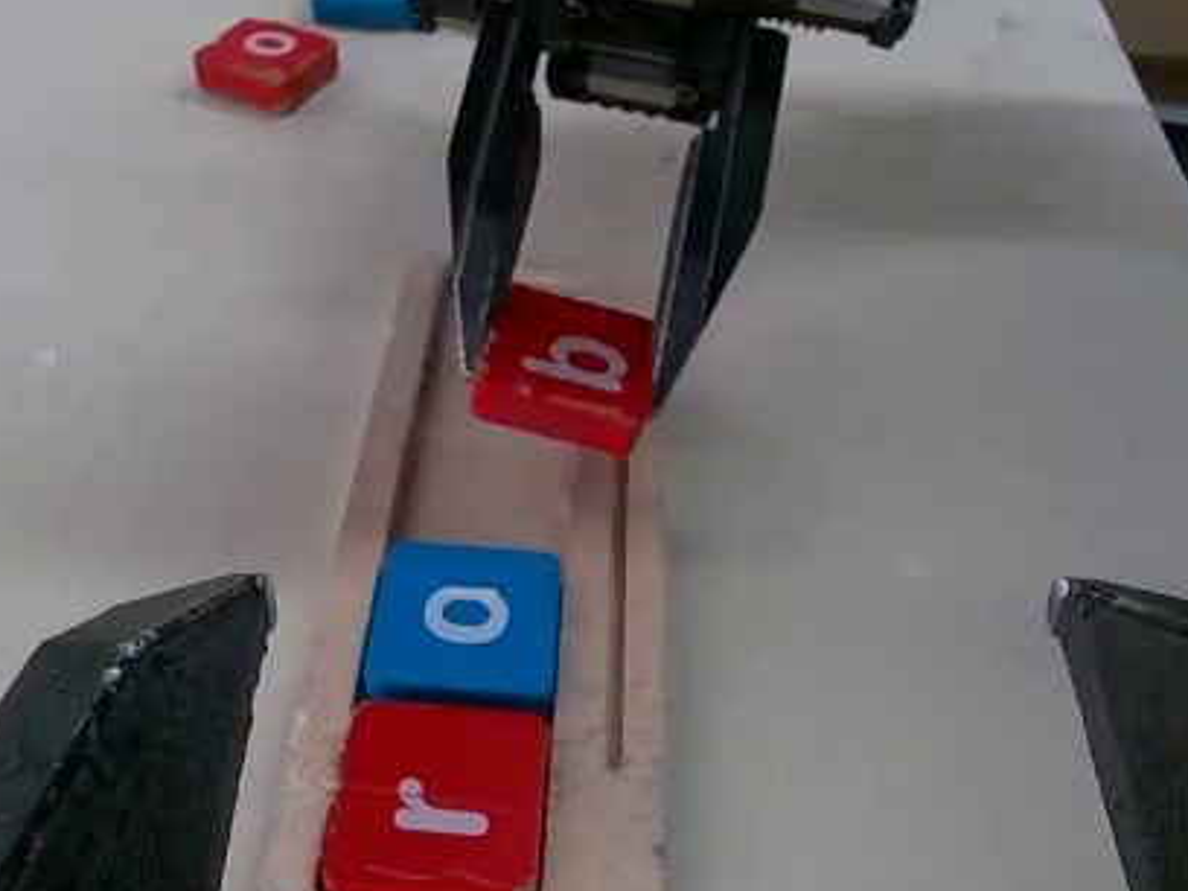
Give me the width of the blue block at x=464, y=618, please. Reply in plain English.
Side to side, the width of the blue block at x=464, y=618 is about 3.1 cm.
